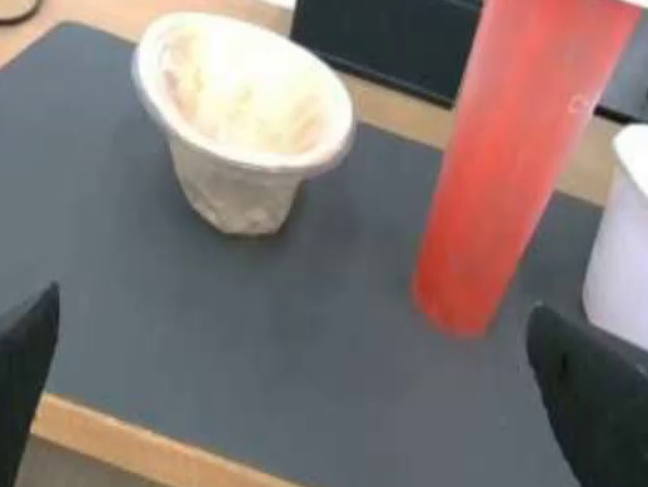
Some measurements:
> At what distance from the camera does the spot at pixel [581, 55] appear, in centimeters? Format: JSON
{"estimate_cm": 33.3}
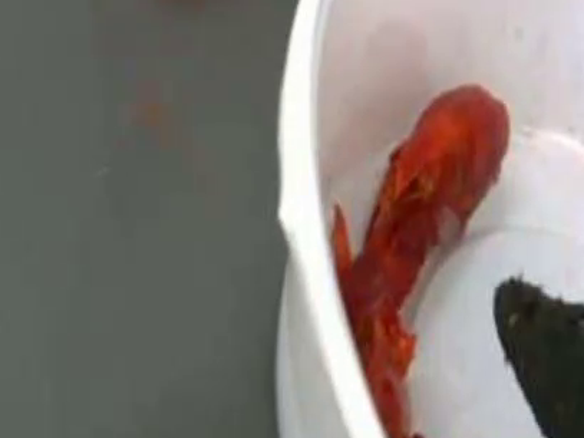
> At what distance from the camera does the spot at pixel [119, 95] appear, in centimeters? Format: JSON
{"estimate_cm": 24.4}
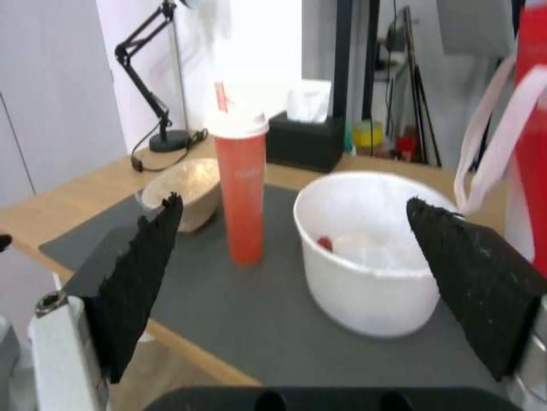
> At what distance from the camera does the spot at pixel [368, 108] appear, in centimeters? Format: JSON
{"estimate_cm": 145.1}
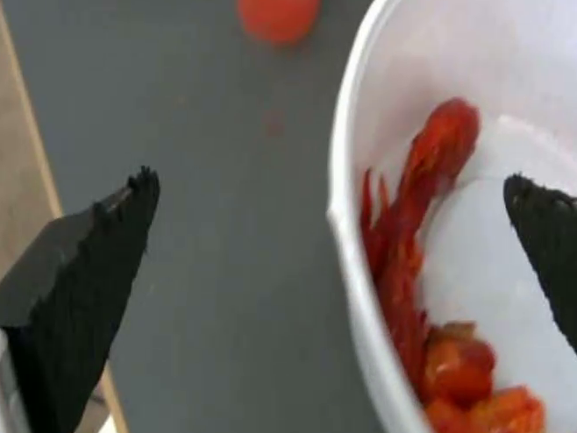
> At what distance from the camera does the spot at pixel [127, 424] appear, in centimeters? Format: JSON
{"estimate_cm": 20.0}
